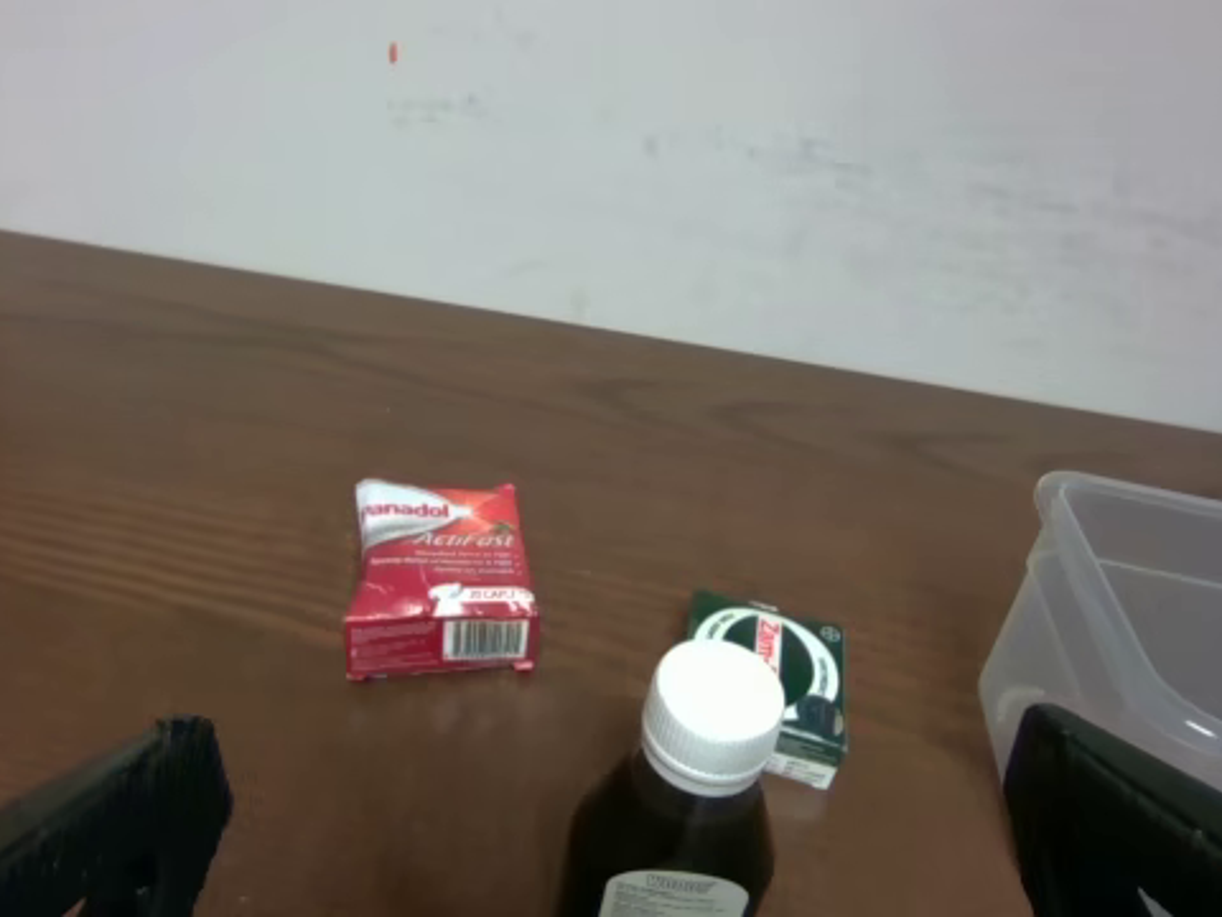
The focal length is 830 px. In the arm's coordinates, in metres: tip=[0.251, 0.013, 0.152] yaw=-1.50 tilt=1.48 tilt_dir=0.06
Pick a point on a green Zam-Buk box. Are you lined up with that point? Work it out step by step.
Green Zam-Buk box: at (798, 645)
Going straight down, the gripper lands: below the image
Error right in the image ≈ 0.099 m
Error up in the image ≈ 0.170 m
Image right, in the arm's axes = (cos(yaw), sin(yaw)) = (cos(-1.50), sin(-1.50)) = (0.071, -0.997)
Image up, in the arm's axes = (-sin(yaw), cos(yaw)) = (0.997, 0.071)
Move = error right × image right + error up × image up = 0.099 × (0.071, -0.997) + 0.170 × (0.997, 0.071) = (0.177, -0.087) m
Goal = tip + move = (0.251, 0.013) + (0.177, -0.087) = (0.428, -0.074) m
Length of the move = √(0.177² + (-0.087)²) = 0.197 m
Lined up (within 0.02 m)? 0.197 ≥ 0.02, so no
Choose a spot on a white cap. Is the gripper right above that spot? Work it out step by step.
White cap: at (711, 717)
Going straight down, the gripper lands: below the image
Error right in the image ≈ 0.034 m
Error up in the image ≈ 0.058 m
Image right, in the arm's axes = (cos(yaw), sin(yaw)) = (cos(-1.50), sin(-1.50)) = (0.071, -0.997)
Image up, in the arm's axes = (-sin(yaw), cos(yaw)) = (0.997, 0.071)
Move = error right × image right + error up × image up = 0.034 × (0.071, -0.997) + 0.058 × (0.997, 0.071) = (0.060, -0.030) m
Goal = tip + move = (0.251, 0.013) + (0.060, -0.030) = (0.311, -0.017) m
Length of the move = √(0.060² + (-0.030)²) = 0.067 m
Lined up (within 0.02 m)? 0.067 ≥ 0.02, so no
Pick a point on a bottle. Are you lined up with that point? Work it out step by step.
Bottle: at (673, 831)
Going straight down, the gripper lands: below the image
Error right in the image ≈ 0.032 m
Error up in the image ≈ 0.051 m
Image right, in the arm's axes = (cos(yaw), sin(yaw)) = (cos(-1.50), sin(-1.50)) = (0.071, -0.997)
Image up, in the arm's axes = (-sin(yaw), cos(yaw)) = (0.997, 0.071)
Move = error right × image right + error up × image up = 0.032 × (0.071, -0.997) + 0.051 × (0.997, 0.071) = (0.053, -0.028) m
Goal = tip + move = (0.251, 0.013) + (0.053, -0.028) = (0.304, -0.015) m
Length of the move = √(0.053² + (-0.028)²) = 0.060 m
Lined up (within 0.02 m)? 0.060 ≥ 0.02, so no
